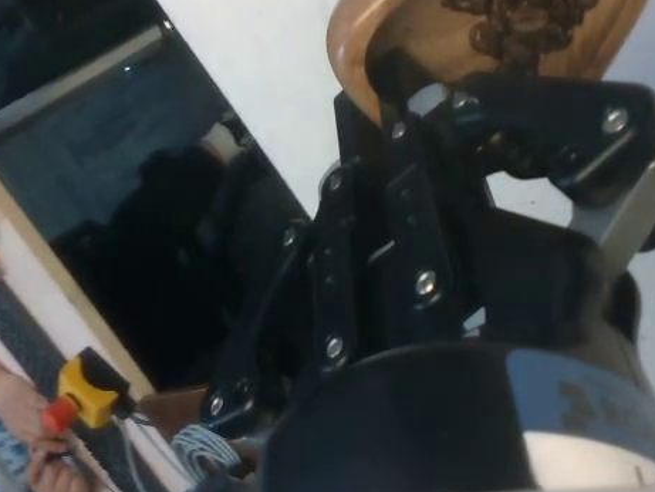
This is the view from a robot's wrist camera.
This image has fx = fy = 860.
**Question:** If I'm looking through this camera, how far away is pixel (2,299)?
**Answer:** approximately 3.9 feet

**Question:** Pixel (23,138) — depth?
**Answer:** approximately 7.7 feet

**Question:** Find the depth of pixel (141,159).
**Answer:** approximately 6.7 feet

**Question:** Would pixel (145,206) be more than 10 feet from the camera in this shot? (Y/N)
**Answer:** N

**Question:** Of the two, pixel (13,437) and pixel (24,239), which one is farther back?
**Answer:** pixel (13,437)

